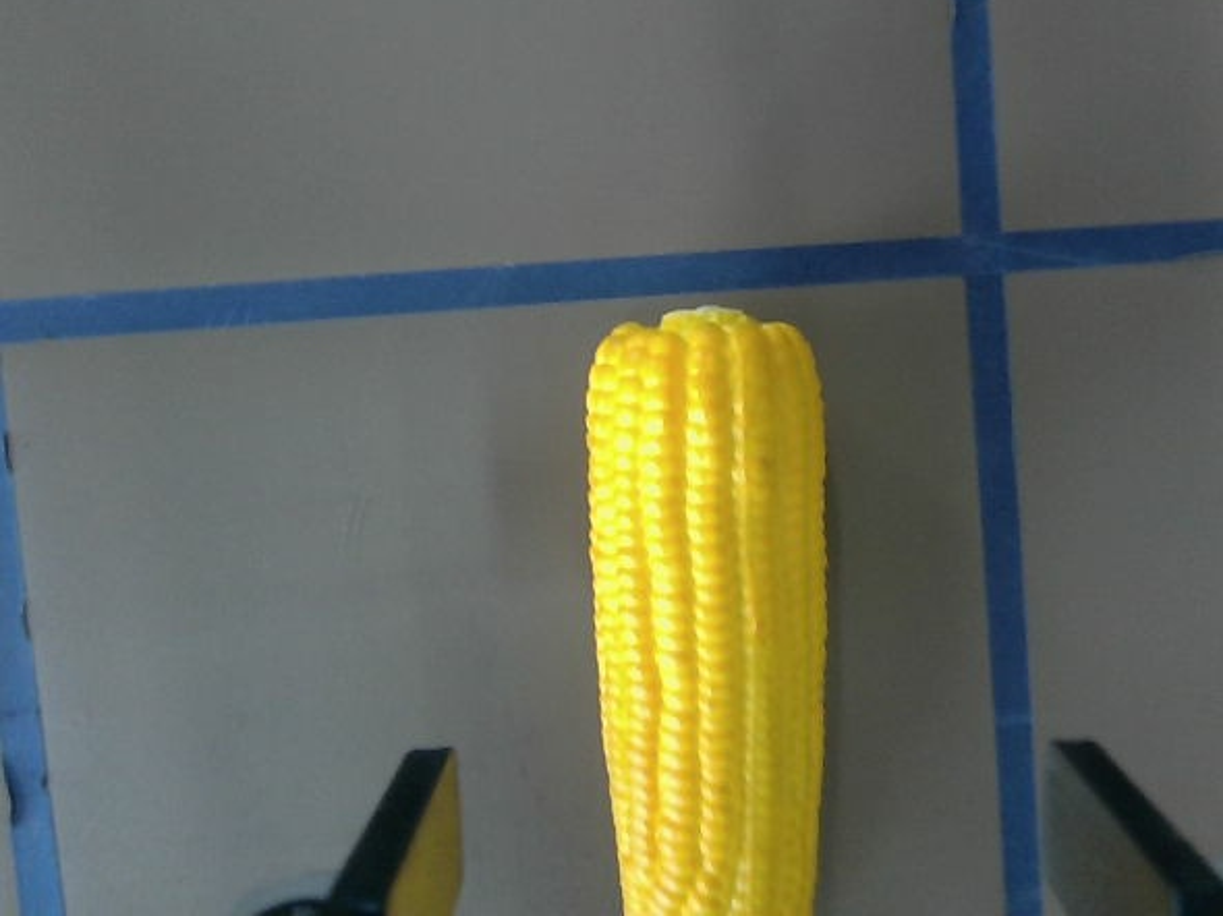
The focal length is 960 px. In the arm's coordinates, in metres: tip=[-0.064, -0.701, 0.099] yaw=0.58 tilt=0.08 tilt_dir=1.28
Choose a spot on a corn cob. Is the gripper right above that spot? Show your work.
Corn cob: at (705, 626)
Going straight down, the gripper lands at: (719, 692)
Offset right in the image ~ -0.003 m
Offset up in the image ~ 0.014 m
Image right, in the arm's axes = (cos(yaw), sin(yaw)) = (cos(0.58), sin(0.58)) = (0.836, 0.548)
Image up, in the arm's axes = (-sin(yaw), cos(yaw)) = (-0.548, 0.836)
Move = offset right * image right + offset up * image up = -0.003 * (0.836, 0.548) + 0.014 * (-0.548, 0.836) = (-0.010, 0.010) m
Goal = tip + move = (-0.064, -0.701) + (-0.010, 0.010) = (-0.074, -0.691) m
Distance to move = sqrt((-0.010)**2 + 0.010**2) = 0.014 m
Lined up (within 0.02 m)? 0.014 < 0.02, so yes
